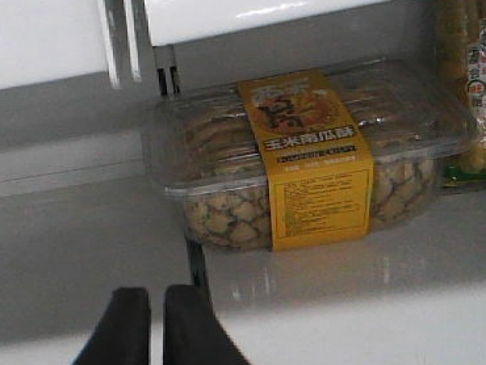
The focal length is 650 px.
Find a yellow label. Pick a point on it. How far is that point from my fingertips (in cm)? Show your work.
Where the fingertips would meet: pixel (152, 336), depth ~ 12.0 cm
Yellow label: pixel (314, 149), depth ~ 46.3 cm
Ahead = object depth - fingertip depth = 46.3 - 12.0 = 34.3 cm
Right of the fingertips ~ 11.6 cm
Down from the fingertips ~ -4.8 cm
Distance = sqrt(ahead**2 + right**2 + down**2) = sqrt(34.3**2 + 11.6**2 + (-4.8)**2) = 36.5 cm
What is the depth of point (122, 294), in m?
0.110
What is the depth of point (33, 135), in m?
0.623
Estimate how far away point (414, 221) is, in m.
0.515
